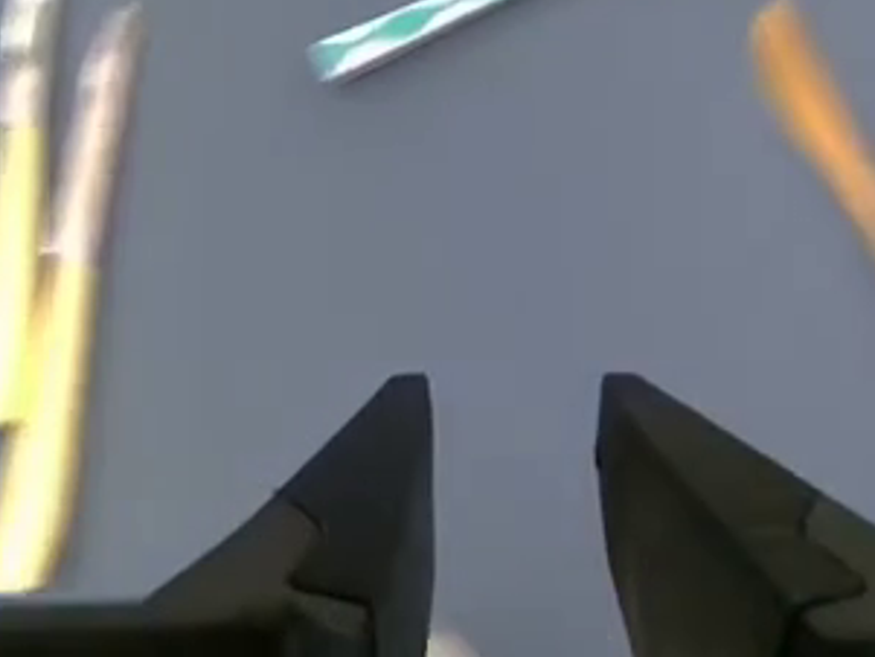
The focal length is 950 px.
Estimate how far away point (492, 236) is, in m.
0.32
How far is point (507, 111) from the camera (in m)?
0.32
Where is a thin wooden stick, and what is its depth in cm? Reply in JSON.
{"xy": [806, 94], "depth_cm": 30.4}
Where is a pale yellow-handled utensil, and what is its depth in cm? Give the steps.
Location: (36, 478)
Opposite edges: (11, 590), (139, 11)
Apparent span = √((139 − 11)² + (590 − 11)²) = 593 px
Real span ≈ 21.4 cm
Depth = focal length × real span / apparent span = 950 × 21.4 / 593 = 34.3 cm
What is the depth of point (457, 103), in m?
0.33
